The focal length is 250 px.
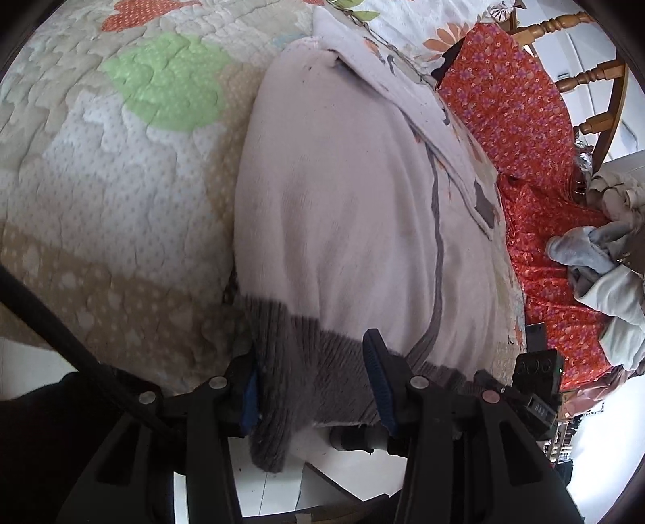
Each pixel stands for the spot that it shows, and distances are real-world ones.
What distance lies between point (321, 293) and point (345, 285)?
18mm

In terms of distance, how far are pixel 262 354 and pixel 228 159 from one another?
0.304 feet

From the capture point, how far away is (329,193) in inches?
5.49

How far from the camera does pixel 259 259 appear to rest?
0.334 feet

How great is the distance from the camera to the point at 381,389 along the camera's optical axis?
0.263ft

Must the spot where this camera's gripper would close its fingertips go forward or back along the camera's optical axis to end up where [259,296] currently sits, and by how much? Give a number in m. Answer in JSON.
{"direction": "back", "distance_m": 0.033}

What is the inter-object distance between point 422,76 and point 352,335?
57.2 cm

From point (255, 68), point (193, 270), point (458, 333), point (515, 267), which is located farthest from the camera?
point (515, 267)

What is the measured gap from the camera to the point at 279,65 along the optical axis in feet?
0.44

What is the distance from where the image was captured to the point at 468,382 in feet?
0.78

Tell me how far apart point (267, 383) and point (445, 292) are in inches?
7.46

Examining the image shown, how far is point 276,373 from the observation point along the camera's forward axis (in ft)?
0.29

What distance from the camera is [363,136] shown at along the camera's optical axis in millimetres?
178

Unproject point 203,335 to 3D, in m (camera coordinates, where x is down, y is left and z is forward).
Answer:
(0.033, 0.059, 0.113)

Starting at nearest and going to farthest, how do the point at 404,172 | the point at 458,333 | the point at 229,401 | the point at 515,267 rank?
the point at 229,401 → the point at 404,172 → the point at 458,333 → the point at 515,267

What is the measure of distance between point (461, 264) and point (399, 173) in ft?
0.43

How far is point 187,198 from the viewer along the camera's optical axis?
0.321ft

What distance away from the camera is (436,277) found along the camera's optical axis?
20.4 cm

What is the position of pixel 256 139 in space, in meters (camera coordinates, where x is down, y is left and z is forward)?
(-0.067, 0.032, 0.112)

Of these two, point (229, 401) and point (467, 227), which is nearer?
point (229, 401)

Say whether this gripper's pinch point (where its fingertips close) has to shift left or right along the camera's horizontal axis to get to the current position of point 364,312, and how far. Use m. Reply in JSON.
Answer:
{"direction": "right", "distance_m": 0.027}

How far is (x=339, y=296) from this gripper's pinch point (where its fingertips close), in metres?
0.02

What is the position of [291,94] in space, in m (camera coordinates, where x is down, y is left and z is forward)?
(-0.118, 0.019, 0.135)

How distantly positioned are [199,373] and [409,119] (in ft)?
1.04

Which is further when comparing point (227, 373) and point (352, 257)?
point (352, 257)

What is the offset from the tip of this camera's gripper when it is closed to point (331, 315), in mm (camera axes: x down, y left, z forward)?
(-10, -7, 2)

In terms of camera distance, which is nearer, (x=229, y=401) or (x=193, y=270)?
(x=229, y=401)
